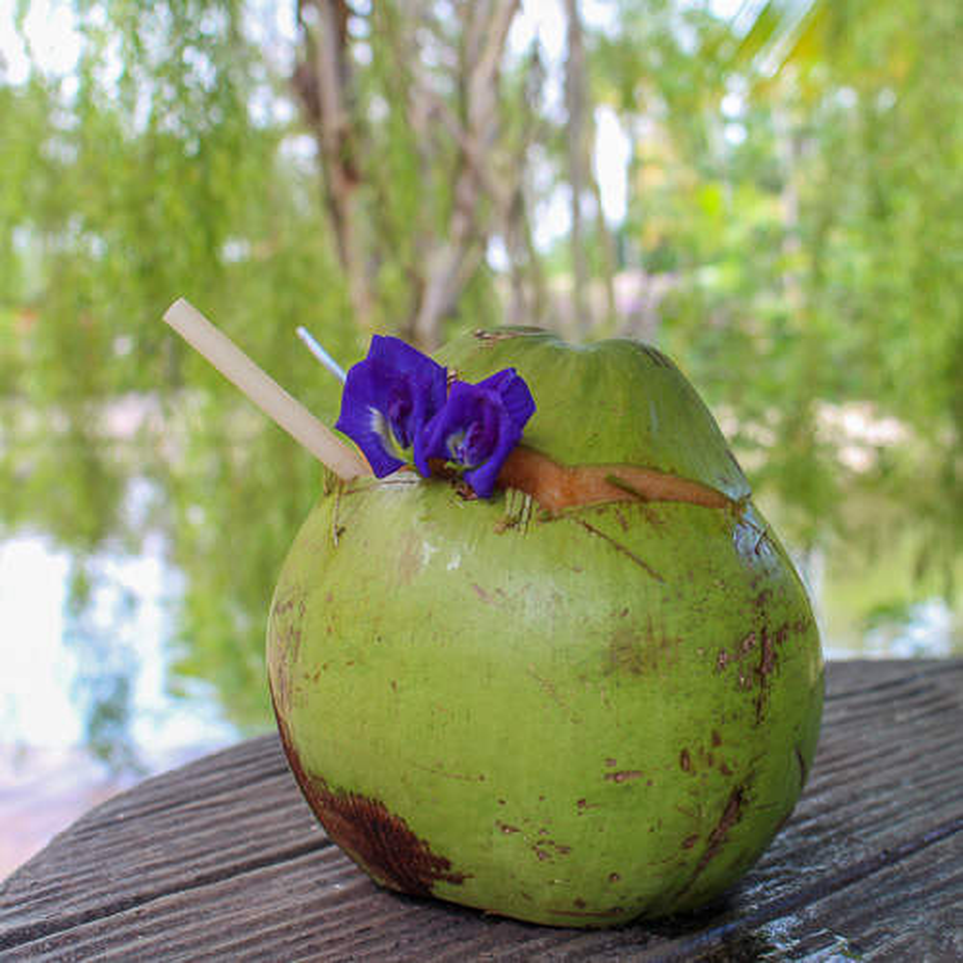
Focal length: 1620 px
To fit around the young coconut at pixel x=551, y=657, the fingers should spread 176 mm.
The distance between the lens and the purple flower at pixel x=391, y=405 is 503 mm.
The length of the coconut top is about 104 mm.
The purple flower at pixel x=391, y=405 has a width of 31 mm.
